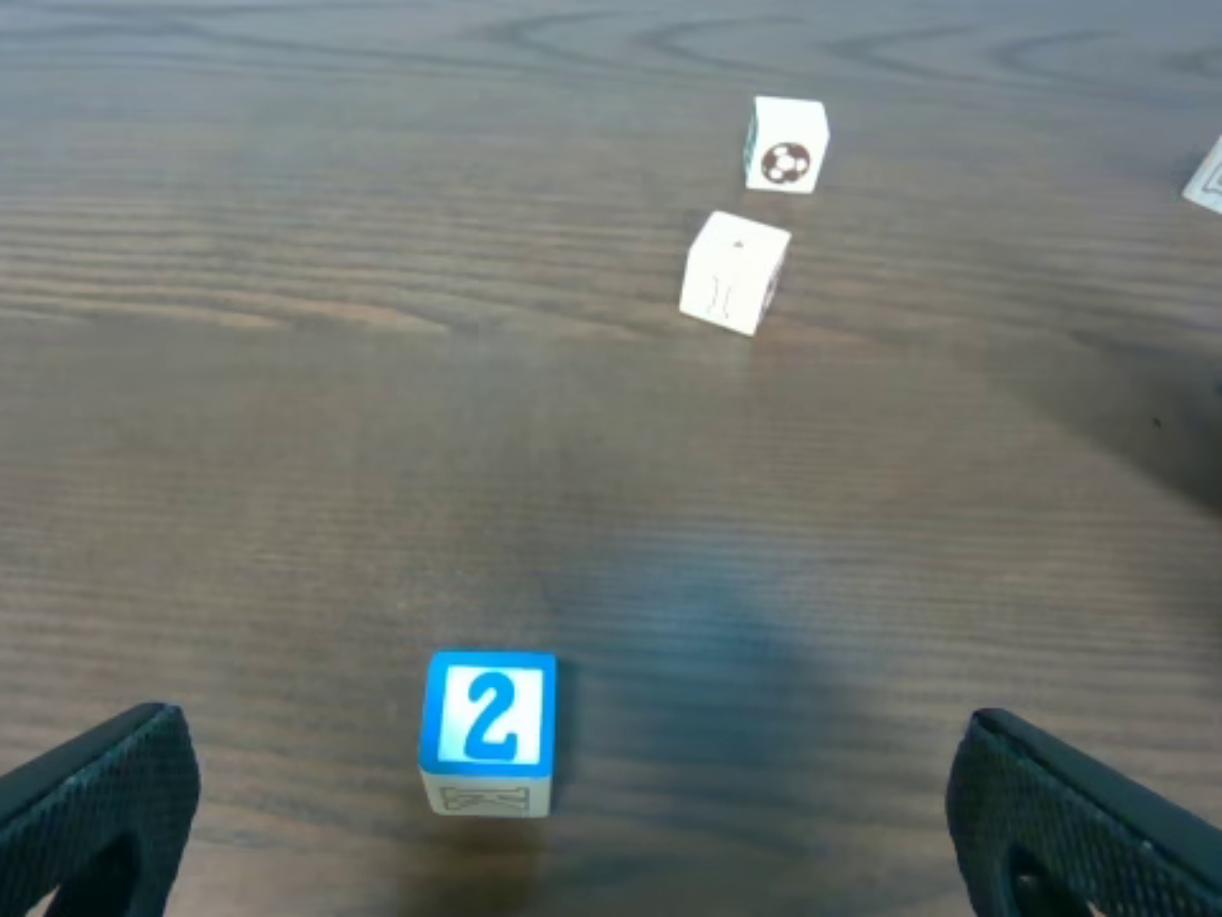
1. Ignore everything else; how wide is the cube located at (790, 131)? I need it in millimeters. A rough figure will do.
34 mm.
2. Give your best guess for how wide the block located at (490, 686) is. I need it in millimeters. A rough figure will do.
29 mm.
